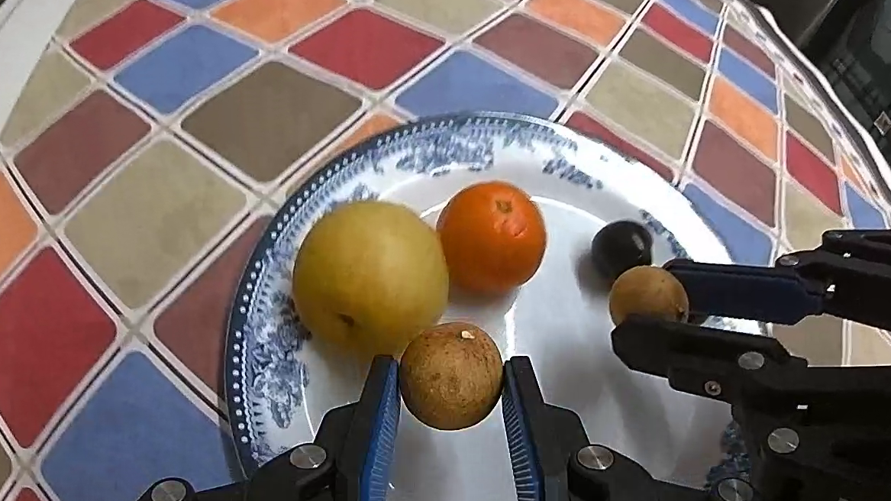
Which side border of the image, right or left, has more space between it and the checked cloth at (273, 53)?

right

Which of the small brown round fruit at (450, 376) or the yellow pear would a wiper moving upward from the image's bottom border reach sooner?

the small brown round fruit

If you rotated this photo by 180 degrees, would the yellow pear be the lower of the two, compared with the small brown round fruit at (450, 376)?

yes

